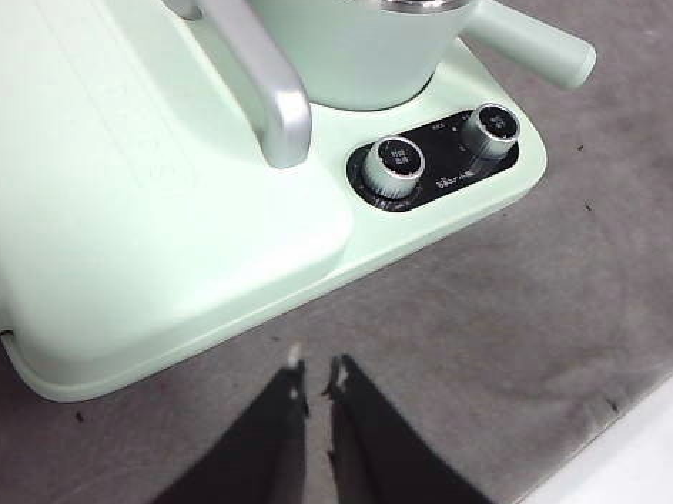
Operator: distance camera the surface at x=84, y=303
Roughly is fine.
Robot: 26 cm.
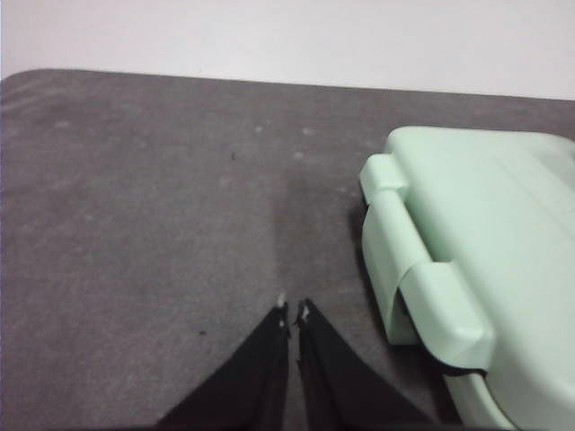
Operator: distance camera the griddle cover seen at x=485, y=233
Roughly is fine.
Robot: 22 cm.
